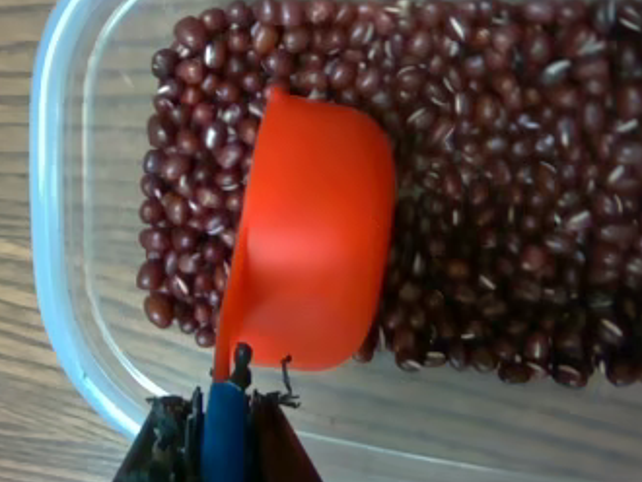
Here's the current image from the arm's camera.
Q: real length of the orange scoop in inches? Roughly is fine. Leave out the unit.
A: 2
Q: Let me know whether the orange scoop exceeds 2 inches in width.
A: No
